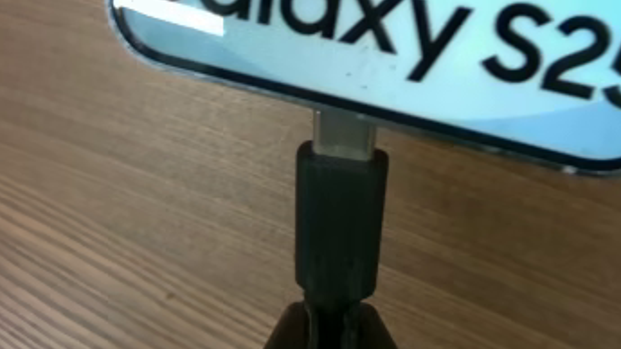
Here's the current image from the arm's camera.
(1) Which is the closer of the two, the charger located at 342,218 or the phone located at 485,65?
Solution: It's the phone.
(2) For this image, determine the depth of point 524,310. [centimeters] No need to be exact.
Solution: Its depth is about 27cm.
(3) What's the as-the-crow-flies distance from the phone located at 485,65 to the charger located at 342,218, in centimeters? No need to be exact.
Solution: My estimate is 3cm.
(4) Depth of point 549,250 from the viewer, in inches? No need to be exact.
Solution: 11in or so.
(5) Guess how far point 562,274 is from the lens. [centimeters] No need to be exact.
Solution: Approximately 27cm.
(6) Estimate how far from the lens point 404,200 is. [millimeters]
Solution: The camera is 293mm from point 404,200.
